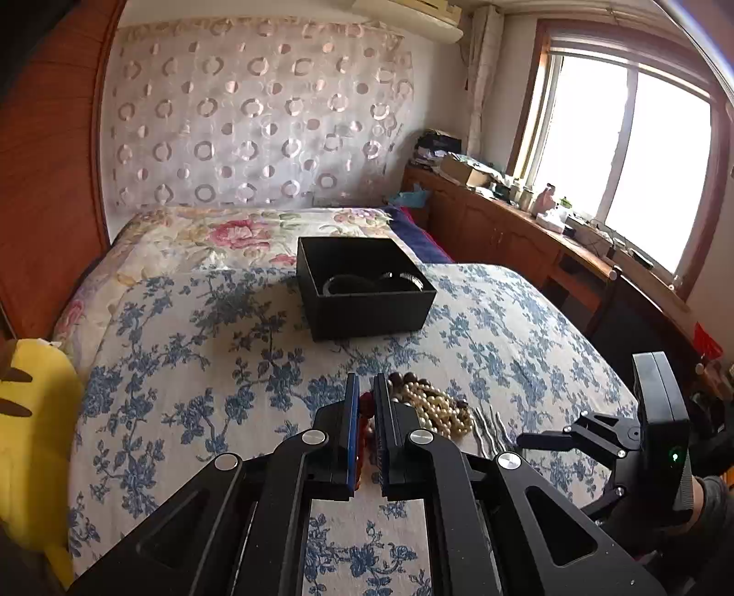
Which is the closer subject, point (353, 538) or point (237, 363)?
point (353, 538)

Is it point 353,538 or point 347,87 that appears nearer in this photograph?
point 353,538

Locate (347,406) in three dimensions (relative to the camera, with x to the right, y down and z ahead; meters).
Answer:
(-0.007, 0.033, 0.096)

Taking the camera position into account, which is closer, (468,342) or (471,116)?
(468,342)

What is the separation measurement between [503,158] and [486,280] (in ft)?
6.145

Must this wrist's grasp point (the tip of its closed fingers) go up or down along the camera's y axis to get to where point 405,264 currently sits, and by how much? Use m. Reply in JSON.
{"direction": "up", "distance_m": 0.094}

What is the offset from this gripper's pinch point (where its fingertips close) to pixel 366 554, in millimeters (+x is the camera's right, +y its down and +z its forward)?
(0, 124, 3)

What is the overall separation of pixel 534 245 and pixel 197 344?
1511 millimetres

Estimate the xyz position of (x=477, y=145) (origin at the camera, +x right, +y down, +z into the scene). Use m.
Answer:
(0.881, -1.326, 1.841)

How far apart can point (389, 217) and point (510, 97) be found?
1.469 meters

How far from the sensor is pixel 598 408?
0.264 m

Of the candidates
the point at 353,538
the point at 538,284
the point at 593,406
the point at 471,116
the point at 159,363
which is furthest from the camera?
the point at 471,116

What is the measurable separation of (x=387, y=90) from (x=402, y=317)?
218.9 cm

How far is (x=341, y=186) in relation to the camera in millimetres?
2073

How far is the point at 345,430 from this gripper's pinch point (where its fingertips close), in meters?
0.048

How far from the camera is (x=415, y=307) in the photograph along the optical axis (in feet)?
0.975

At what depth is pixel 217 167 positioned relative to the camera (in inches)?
63.19

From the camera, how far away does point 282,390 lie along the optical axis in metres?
0.228

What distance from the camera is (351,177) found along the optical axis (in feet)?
6.722

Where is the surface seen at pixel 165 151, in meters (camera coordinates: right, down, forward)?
(-1.399, -1.118, 1.343)

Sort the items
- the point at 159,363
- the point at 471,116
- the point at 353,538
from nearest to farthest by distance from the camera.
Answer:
the point at 353,538 → the point at 159,363 → the point at 471,116

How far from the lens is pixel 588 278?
41.01 inches

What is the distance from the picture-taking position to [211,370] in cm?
22.5

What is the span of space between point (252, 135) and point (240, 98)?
0.313 meters

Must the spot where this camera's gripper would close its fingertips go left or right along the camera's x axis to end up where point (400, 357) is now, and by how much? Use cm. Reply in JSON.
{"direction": "right", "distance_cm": 3.5}

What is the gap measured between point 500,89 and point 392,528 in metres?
2.543

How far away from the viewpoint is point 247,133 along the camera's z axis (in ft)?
5.083
